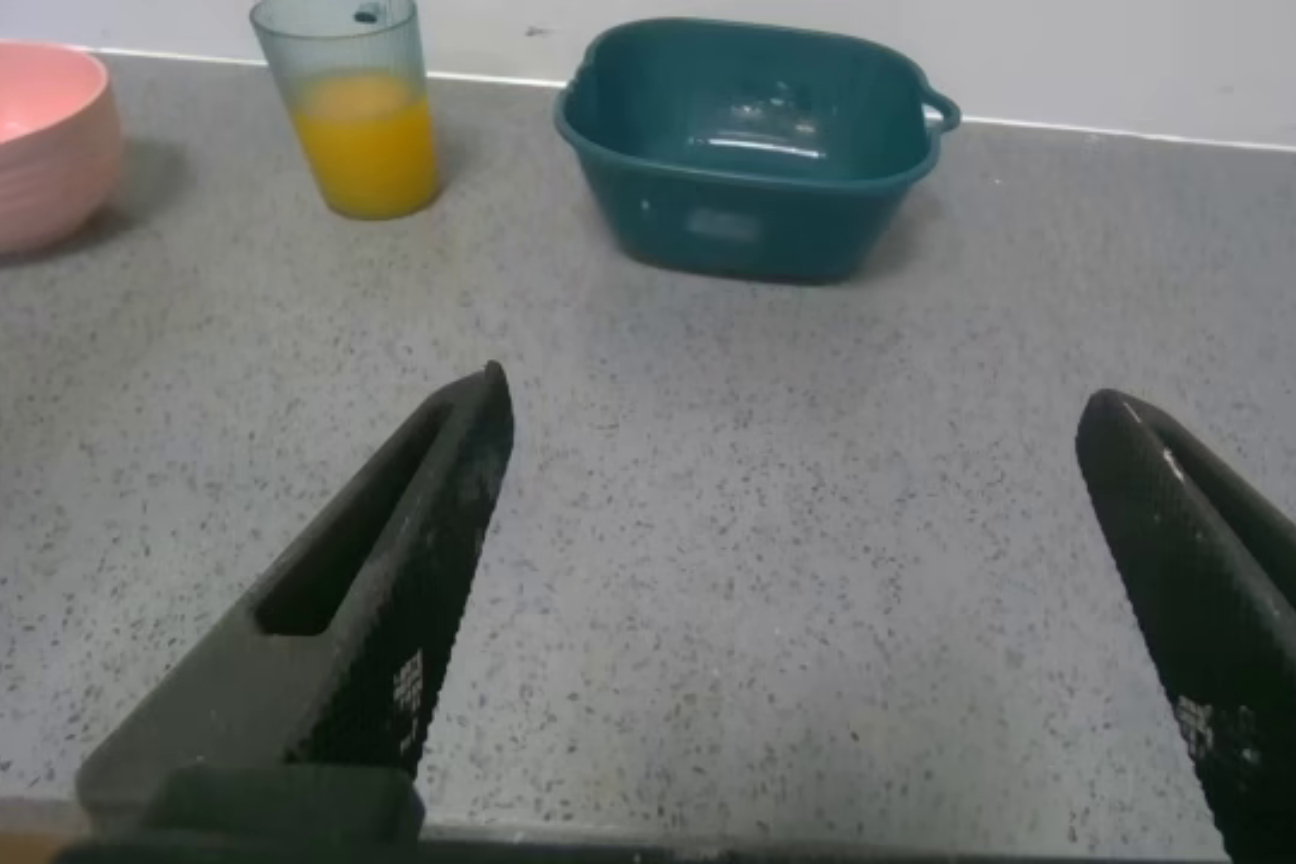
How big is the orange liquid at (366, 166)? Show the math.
Actual size ≈ 8.2 cm
Edges: (355, 75), (373, 217)
Apparent size = sqrt((373 - 355)^2 + (217 - 75)^2) = 143 px
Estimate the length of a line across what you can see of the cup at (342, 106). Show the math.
Actual size ≈ 7.3 cm
Edges: (289, 114), (425, 96)
Apparent size = sqrt((425 - 289)^2 + (114 - 96)^2) = 137 px
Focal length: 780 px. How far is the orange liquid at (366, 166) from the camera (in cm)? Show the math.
Distance = focal length * actual size / apparent size = 780 * 8.2 / 143 = 44.7 cm
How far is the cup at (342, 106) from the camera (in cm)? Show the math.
Distance = focal length * actual size / apparent size = 780 * 7.3 / 137 = 41.6 cm
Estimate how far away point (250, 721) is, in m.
0.067
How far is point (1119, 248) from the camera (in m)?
0.508
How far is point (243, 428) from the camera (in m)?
0.351
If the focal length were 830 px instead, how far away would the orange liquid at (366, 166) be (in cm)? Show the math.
Distance = focal length * actual size / apparent size = 830 * 8.2 / 143 = 47.6 cm
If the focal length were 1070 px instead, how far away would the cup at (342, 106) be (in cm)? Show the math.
Distance = focal length * actual size / apparent size = 1070 * 7.3 / 137 = 57.0 cm
